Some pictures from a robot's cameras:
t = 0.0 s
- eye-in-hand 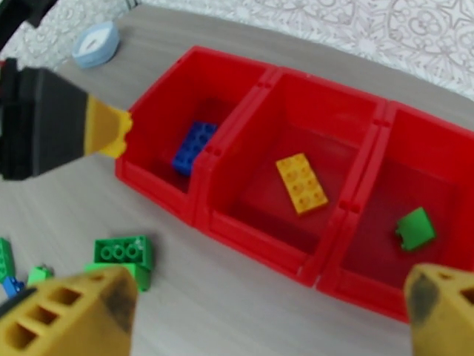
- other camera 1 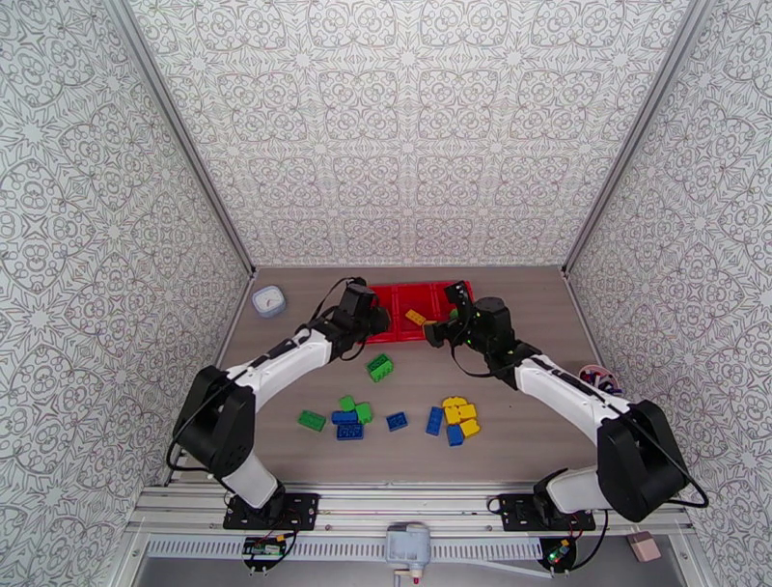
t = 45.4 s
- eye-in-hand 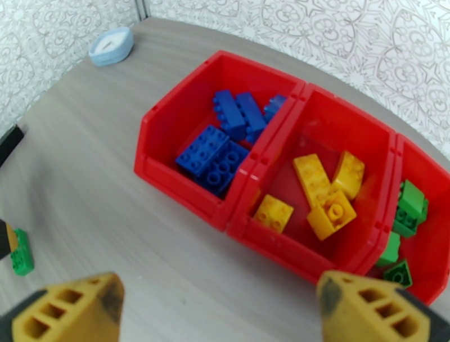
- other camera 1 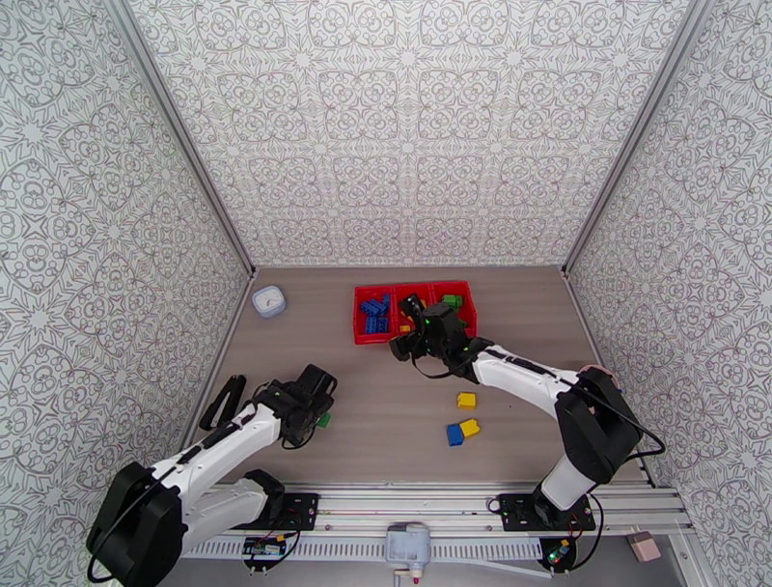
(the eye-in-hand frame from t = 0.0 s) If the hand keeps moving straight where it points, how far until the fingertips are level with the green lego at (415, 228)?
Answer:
around 5.1 in
